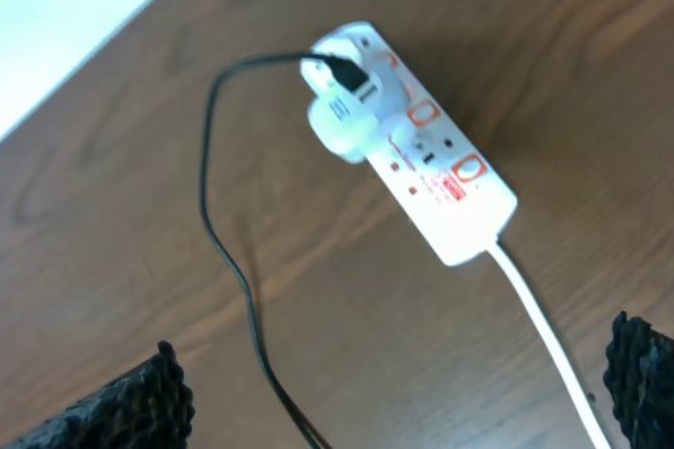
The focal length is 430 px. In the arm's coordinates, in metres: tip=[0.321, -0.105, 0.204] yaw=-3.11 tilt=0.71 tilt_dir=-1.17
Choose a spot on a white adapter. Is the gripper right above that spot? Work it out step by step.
White adapter: pixel (384, 125)
Spot straight below the gripper: (473, 338)
Error right in the image ≈ -0.050 m
Error up in the image ≈ 0.143 m
Image right, in the arm's axes = (cos(yaw), sin(yaw)) = (cos(-3.11), sin(-3.11)) = (-1.000, -0.032)
Image up, in the arm's axes = (-sin(yaw), cos(yaw)) = (0.032, -1.000)
Move = error right × image right + error up × image up = -0.050 × (-1.000, -0.032) + 0.143 × (0.032, -1.000) = (0.055, -0.141) m
Target = tip + move = (0.321, -0.105) + (0.055, -0.141) = (0.376, -0.246) m
Distance to move = √(0.055² + (-0.141)²) = 0.151 m
Lined up (within 0.02 m)? 0.151 ≥ 0.02, so no
